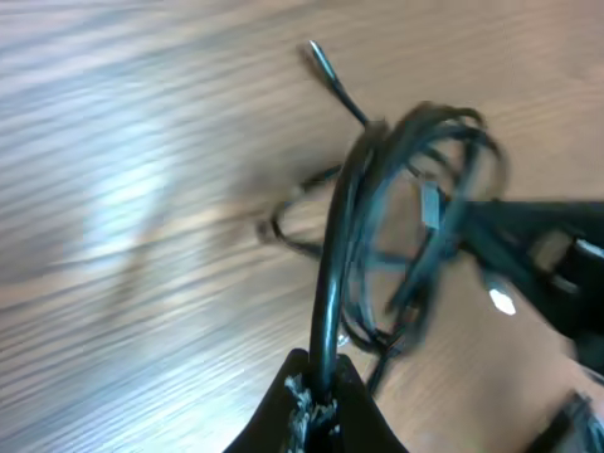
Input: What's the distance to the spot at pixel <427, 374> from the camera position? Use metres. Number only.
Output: 0.36
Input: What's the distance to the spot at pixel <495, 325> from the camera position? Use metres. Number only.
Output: 0.40
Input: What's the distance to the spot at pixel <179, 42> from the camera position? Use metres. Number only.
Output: 0.25
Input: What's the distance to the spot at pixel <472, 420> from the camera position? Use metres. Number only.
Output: 0.39
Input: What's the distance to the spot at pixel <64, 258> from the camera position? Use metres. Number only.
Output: 0.22
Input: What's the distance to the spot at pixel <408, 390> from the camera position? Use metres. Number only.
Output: 0.35
